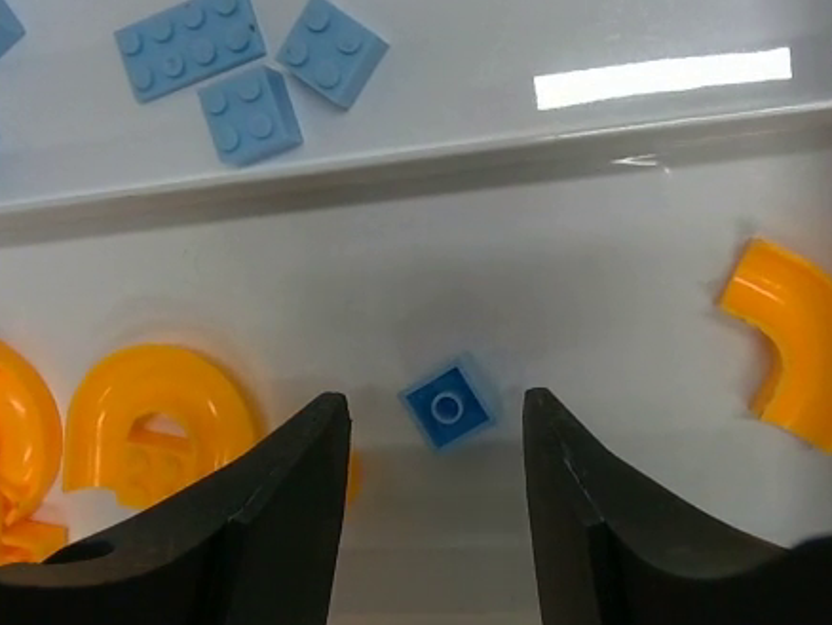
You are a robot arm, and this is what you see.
lateral delta fingertips to the small light blue brick at (198,38)
2.0 inches left or so.
Checking: how far is the curved orange lego at (813,390) from my camera right now?
Close to 5.7 inches.
With respect to the gripper, is the curved orange lego at (813,390) located on the left or on the right?
Right.
The small light blue lego at (329,48) is on the left or the right of the end effector?
Left, as far as I can tell.
Tell me whether the jaws would still fall short of the small light blue lego at (329,48) once pushed 1.4 inches along their axis.
yes
